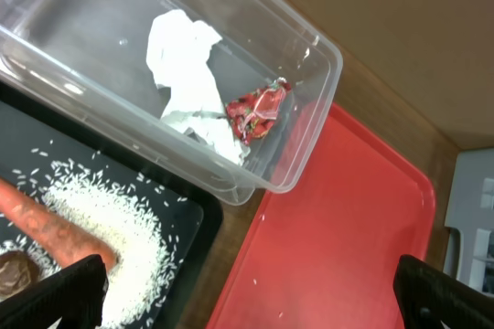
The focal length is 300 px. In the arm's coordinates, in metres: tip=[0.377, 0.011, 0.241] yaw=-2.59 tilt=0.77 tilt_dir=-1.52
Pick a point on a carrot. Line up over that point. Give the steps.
Carrot: pixel (68, 242)
Spot straight below the gripper: (154, 237)
Error right in the image ≈ -0.076 m
Error up in the image ≈ -0.004 m
Image right, in the arm's axes = (cos(yaw), sin(yaw)) = (cos(-2.59), sin(-2.59)) = (-0.852, -0.524)
Image up, in the arm's axes = (-sin(yaw), cos(yaw)) = (0.524, -0.852)
Move = error right · image right + error up · image up = -0.076 · (-0.852, -0.524) + (-0.004) · (0.524, -0.852) = (0.063, 0.043) m
Target = tip + move = (0.377, 0.011) + (0.063, 0.043) = (0.440, 0.054) m
Distance to move = √(0.063² + 0.043²) = 0.076 m
Lined up to begin with (within 0.02 m)? 0.076 ≥ 0.02, so no
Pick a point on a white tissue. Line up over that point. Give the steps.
White tissue: pixel (182, 37)
Spot straight below the gripper: (154, 237)
Error right in the image ≈ 0.009 m
Error up in the image ≈ 0.215 m
Image right, in the arm's axes = (cos(yaw), sin(yaw)) = (cos(-2.59), sin(-2.59)) = (-0.852, -0.524)
Image up, in the arm's axes = (-sin(yaw), cos(yaw)) = (0.524, -0.852)
Move = error right · image right + error up · image up = 0.009 · (-0.852, -0.524) + 0.215 · (0.524, -0.852) = (0.105, -0.188) m
Target = tip + move = (0.377, 0.011) + (0.105, -0.188) = (0.482, -0.177) m
Distance to move = √(0.105² + (-0.188)²) = 0.215 m
Lined up to begin with (within 0.02 m)? 0.215 ≥ 0.02, so no
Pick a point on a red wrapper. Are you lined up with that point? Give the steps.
Red wrapper: pixel (253, 111)
Spot straight below the gripper: (154, 237)
Error right in the image ≈ 0.104 m
Error up in the image ≈ 0.151 m
Image right, in the arm's axes = (cos(yaw), sin(yaw)) = (cos(-2.59), sin(-2.59)) = (-0.852, -0.524)
Image up, in the arm's axes = (-sin(yaw), cos(yaw)) = (0.524, -0.852)
Move = error right · image right + error up · image up = 0.104 · (-0.852, -0.524) + 0.151 · (0.524, -0.852) = (-0.009, -0.183) m
Target = tip + move = (0.377, 0.011) + (-0.009, -0.183) = (0.368, -0.172) m
Distance to move = √((-0.009)² + (-0.183)²) = 0.183 m
Lined up (within 0.02 m)? 0.183 ≥ 0.02, so no
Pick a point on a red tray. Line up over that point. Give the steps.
Red tray: pixel (332, 232)
Spot straight below the gripper: (154, 237)
Error right in the image ≈ 0.242 m
Error up in the image ≈ 0.005 m
Image right, in the arm's axes = (cos(yaw), sin(yaw)) = (cos(-2.59), sin(-2.59)) = (-0.852, -0.524)
Image up, in the arm's axes = (-sin(yaw), cos(yaw)) = (0.524, -0.852)
Move = error right · image right + error up · image up = 0.242 · (-0.852, -0.524) + 0.005 · (0.524, -0.852) = (-0.204, -0.131) m
Target = tip + move = (0.377, 0.011) + (-0.204, -0.131) = (0.173, -0.120) m
Distance to move = √((-0.204)² + (-0.131)²) = 0.242 m
Lined up to begin with (within 0.02 m)? 0.242 ≥ 0.02, so no
